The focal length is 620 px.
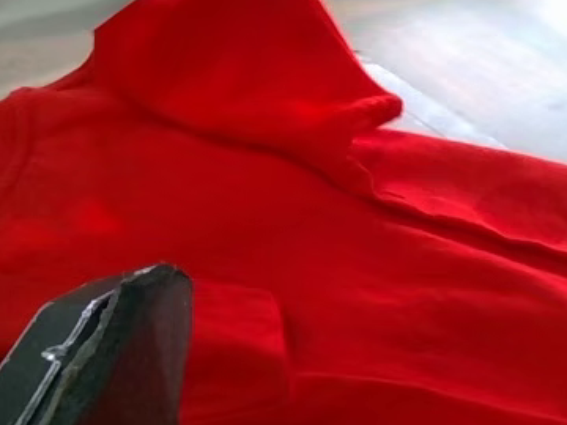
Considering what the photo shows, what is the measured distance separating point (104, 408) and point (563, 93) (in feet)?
1.143

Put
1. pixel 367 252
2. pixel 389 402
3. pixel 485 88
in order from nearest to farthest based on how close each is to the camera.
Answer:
pixel 389 402 → pixel 367 252 → pixel 485 88

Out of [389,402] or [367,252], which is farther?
[367,252]

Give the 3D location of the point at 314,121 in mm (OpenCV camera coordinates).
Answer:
(13, -39, 268)

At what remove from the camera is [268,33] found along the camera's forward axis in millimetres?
282

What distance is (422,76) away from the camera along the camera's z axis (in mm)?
355

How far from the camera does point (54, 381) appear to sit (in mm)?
66

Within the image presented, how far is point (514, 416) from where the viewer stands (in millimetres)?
174

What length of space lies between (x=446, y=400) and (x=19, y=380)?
0.457ft

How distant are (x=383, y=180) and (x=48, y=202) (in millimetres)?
138

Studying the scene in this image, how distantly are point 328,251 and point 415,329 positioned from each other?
0.159 ft

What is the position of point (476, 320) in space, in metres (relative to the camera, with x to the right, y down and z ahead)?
(0.066, 0.037, 0.205)

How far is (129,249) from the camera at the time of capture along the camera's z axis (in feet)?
0.769

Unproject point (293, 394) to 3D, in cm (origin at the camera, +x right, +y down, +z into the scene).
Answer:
(0.3, 5.3, 18.0)

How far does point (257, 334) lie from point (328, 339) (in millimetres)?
25

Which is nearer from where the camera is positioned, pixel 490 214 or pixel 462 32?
pixel 490 214

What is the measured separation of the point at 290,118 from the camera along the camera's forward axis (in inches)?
10.78

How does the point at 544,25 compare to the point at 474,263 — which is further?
the point at 544,25

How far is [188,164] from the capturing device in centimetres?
27.1

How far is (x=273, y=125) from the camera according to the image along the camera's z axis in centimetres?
27.5

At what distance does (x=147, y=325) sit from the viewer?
7.7cm

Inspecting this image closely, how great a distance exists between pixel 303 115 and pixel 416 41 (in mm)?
152

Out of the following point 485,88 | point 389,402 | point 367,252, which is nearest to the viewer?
point 389,402
